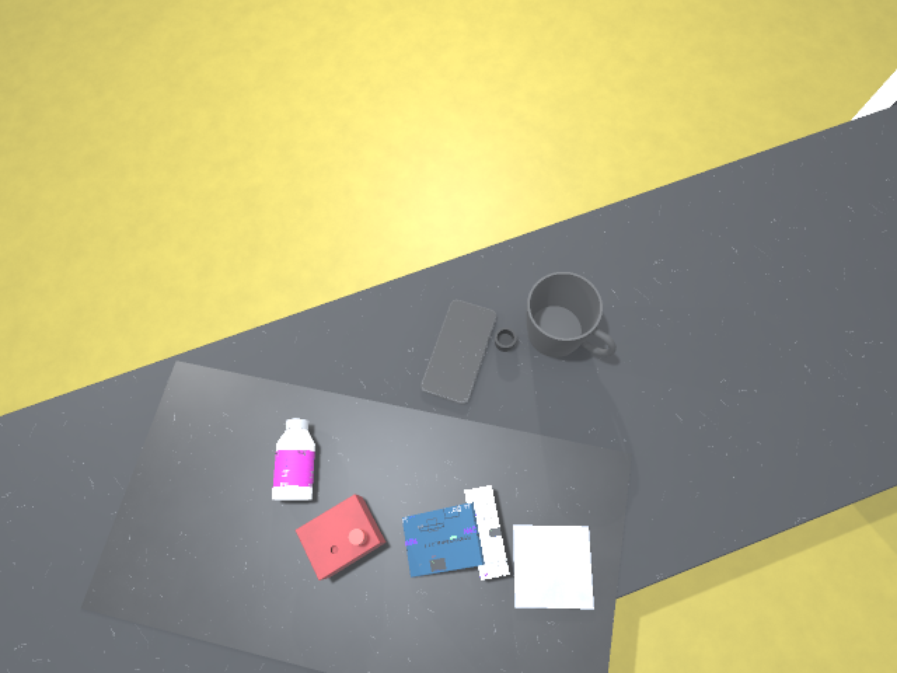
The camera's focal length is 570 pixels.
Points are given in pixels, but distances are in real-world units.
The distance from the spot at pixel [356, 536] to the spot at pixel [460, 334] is 31.4 centimeters.
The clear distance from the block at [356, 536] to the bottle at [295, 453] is 2.8 centimeters.
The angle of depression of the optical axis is 70 deg.
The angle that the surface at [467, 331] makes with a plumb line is 90 deg.
